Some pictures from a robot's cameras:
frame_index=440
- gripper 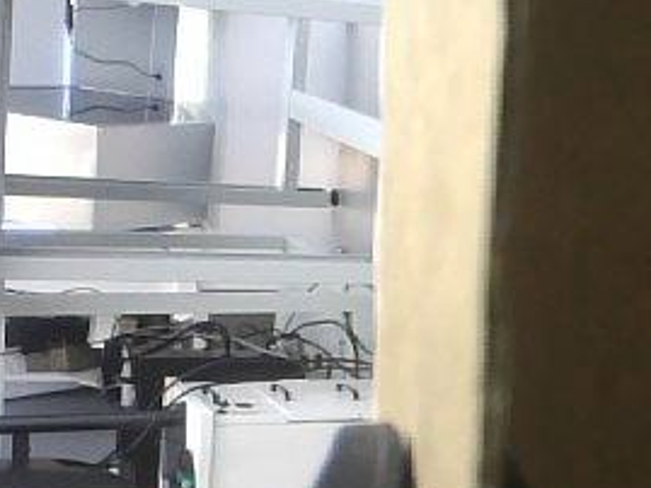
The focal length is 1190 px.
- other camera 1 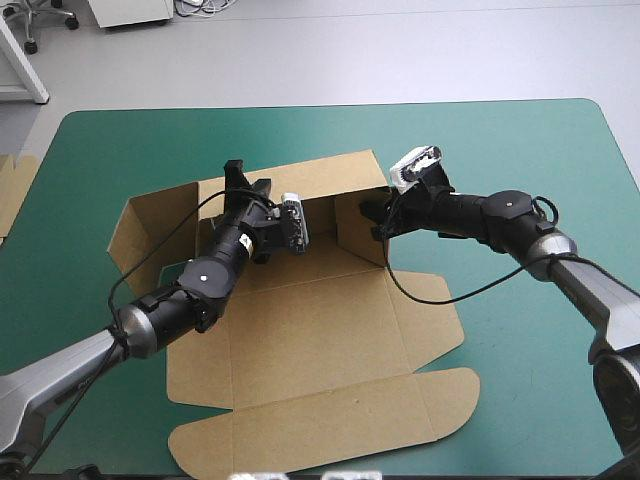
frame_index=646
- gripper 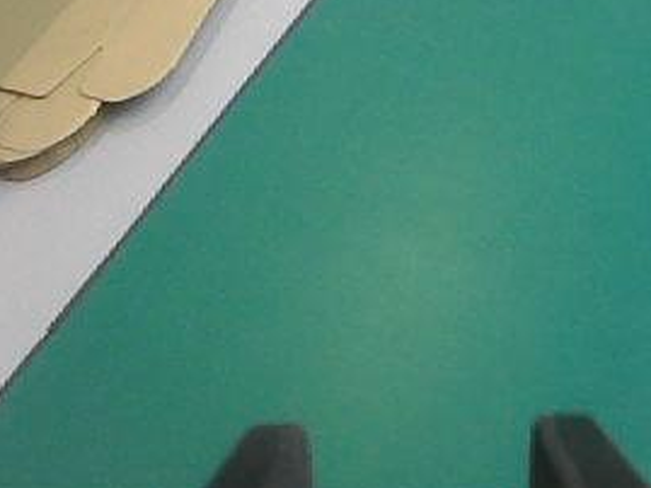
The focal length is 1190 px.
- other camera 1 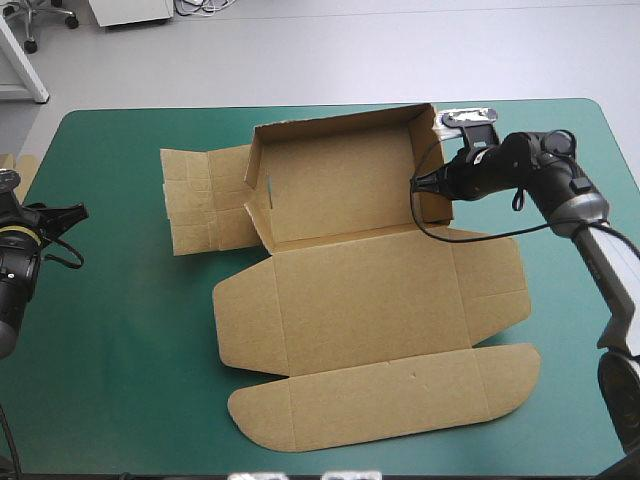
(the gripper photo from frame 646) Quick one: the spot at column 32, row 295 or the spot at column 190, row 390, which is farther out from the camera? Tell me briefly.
Probably the spot at column 32, row 295.
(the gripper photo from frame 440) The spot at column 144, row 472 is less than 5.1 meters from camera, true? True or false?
True.
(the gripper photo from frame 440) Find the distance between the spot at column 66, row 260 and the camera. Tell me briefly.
Looks like 2.55 meters.
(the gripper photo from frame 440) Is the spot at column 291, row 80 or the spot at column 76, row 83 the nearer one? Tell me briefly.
Pretty sure it's the spot at column 291, row 80.
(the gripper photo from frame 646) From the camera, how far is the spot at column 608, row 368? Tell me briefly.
Close to 0.31 meters.
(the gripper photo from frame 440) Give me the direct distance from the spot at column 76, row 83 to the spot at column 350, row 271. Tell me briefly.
The distance is about 1.90 meters.
